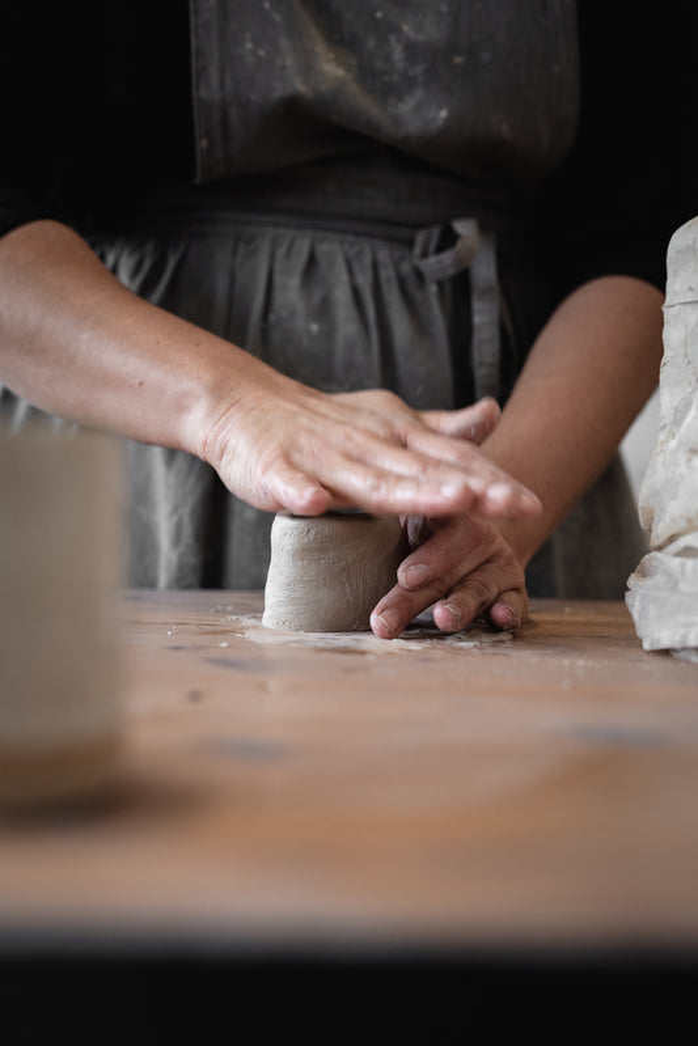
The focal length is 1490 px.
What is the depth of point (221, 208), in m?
1.112
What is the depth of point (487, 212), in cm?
116.9
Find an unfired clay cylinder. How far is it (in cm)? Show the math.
Pixel: (330, 570)
Edges: (262, 617), (401, 530)
Span in the image = √((401 − 262)² + (617 − 530)²) = 164 px
Real span ≈ 9.0 cm
Distance from the camera = focal length × real span / span in the image = 1490 × 9.0 / 164 = 81.8 cm
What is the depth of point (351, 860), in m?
0.476
